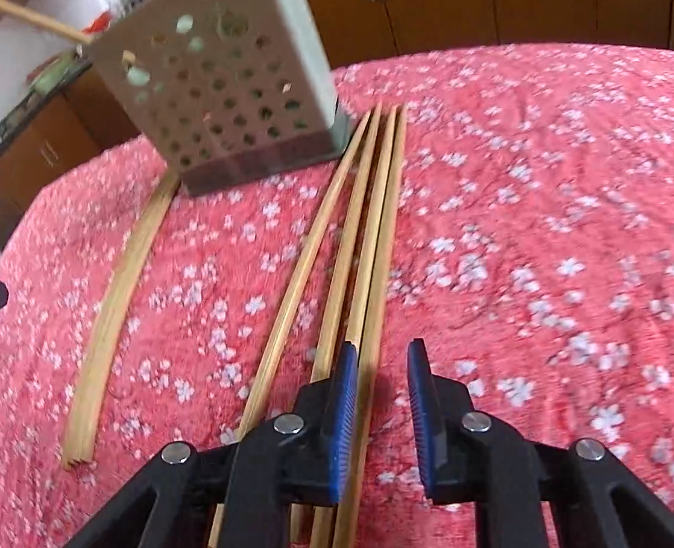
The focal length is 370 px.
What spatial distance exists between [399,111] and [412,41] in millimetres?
1146

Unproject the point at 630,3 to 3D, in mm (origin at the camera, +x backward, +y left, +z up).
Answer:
(-761, -1046, 1003)

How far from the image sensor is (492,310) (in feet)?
0.45

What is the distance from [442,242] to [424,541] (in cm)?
12.5

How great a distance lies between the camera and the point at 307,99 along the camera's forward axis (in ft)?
0.64

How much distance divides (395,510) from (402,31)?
1358mm

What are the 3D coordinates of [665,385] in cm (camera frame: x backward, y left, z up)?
(-9.1, -11.7, -4.3)

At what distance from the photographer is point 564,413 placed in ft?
0.34

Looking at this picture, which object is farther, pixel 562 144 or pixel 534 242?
pixel 562 144

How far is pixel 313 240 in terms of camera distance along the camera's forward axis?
0.605 feet

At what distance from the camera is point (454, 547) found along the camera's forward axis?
0.303ft

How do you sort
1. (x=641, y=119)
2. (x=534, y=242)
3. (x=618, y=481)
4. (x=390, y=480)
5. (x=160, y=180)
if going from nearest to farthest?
1. (x=618, y=481)
2. (x=390, y=480)
3. (x=534, y=242)
4. (x=641, y=119)
5. (x=160, y=180)

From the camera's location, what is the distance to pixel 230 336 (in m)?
0.17

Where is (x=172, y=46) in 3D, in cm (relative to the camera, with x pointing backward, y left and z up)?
(-16.2, 9.5, 12.2)

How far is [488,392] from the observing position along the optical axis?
12.0cm

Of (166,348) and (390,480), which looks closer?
(390,480)

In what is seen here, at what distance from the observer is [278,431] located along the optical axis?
3.08 inches

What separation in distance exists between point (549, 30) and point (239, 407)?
1475 millimetres

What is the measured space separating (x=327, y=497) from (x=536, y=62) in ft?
1.05

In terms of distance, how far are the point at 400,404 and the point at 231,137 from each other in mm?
184

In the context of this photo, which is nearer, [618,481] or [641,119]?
[618,481]

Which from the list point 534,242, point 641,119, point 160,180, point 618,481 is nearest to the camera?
point 618,481

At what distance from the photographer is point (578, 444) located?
61 millimetres
